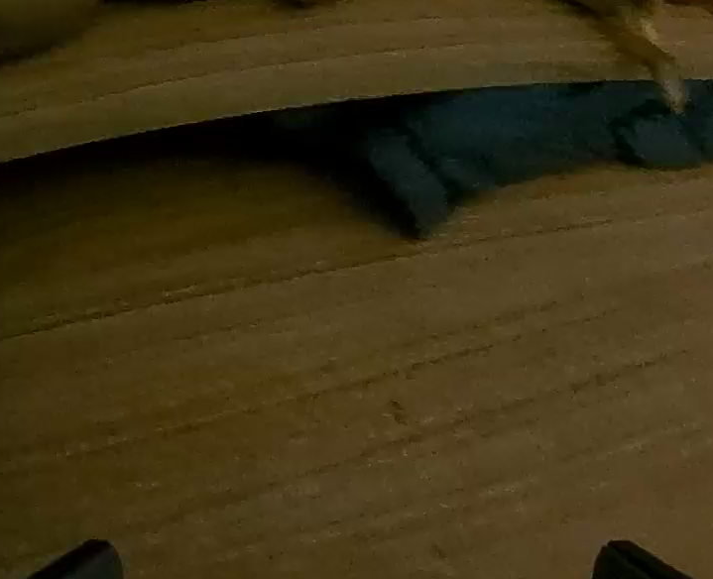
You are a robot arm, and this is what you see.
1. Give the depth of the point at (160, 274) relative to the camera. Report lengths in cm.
26.6 centimeters.
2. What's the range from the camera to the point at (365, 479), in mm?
226 millimeters.
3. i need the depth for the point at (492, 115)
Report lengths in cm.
27.0 centimeters.
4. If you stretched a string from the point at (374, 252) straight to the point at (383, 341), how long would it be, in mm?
40 millimeters.
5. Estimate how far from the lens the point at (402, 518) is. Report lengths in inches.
8.7 inches.
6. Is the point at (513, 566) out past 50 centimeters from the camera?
No.
